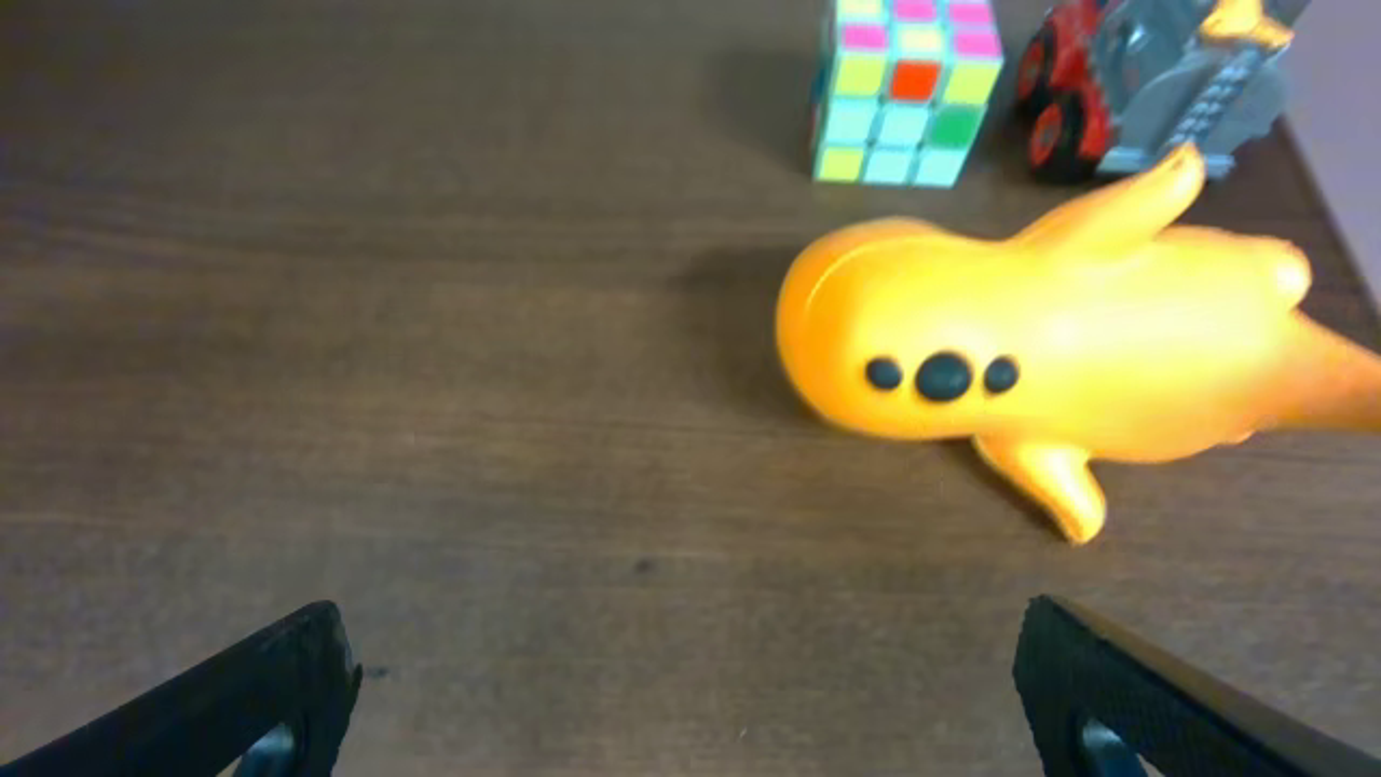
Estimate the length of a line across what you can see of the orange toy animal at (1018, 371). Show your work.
Actual size ≈ 12.2 cm
Endpoints: (825, 418), (1299, 305)
Apparent size = √((1299 - 825)² + (418 - 305)²) = 487 px
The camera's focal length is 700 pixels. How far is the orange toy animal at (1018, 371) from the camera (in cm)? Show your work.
Distance from the camera = focal length · actual size / apparent size = 700 · 12.2 / 487 = 17.5 cm
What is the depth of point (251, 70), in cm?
31.6
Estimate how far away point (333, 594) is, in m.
0.191
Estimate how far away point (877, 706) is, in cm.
17.7
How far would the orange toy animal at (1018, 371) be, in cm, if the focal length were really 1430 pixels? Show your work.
Distance from the camera = focal length · actual size / apparent size = 1430 · 12.2 / 487 = 35.8 cm
